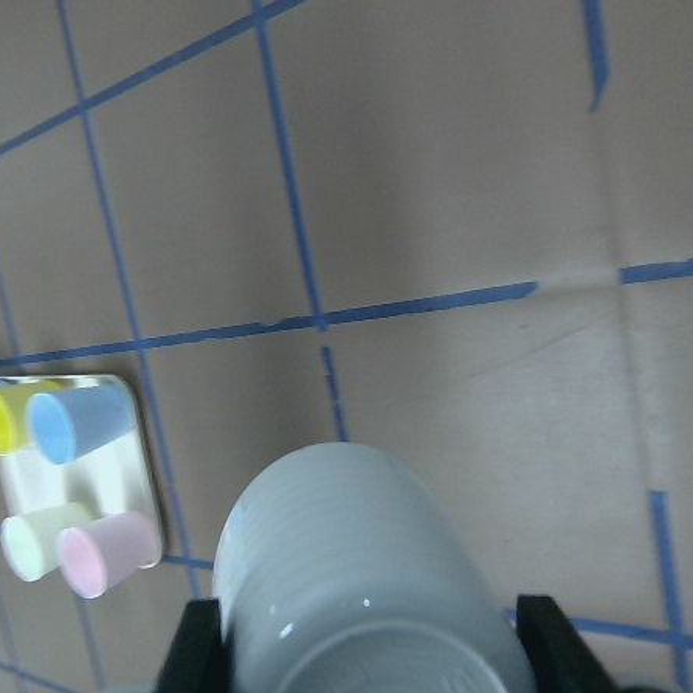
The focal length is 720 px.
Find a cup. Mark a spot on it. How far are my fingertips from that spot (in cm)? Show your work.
Where the fingertips would meet: at (367, 631), depth ≈ 16.0 cm
Cup: at (103, 551), depth ≈ 73.1 cm
Forward = object depth - fingertip depth = 73.1 - 16.0 = 57.1 cm
Right of the fingertips ≈ -22.6 cm
Down from the fingertips ≈ 12.4 cm
Total distance = sqrt(forward^2 + right^2 + down^2) = sqrt(57.1^2 + (-22.6)^2 + 12.4^2) = 62.6 cm
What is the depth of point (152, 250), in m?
0.695
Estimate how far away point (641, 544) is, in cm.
46.8
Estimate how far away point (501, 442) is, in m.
0.514
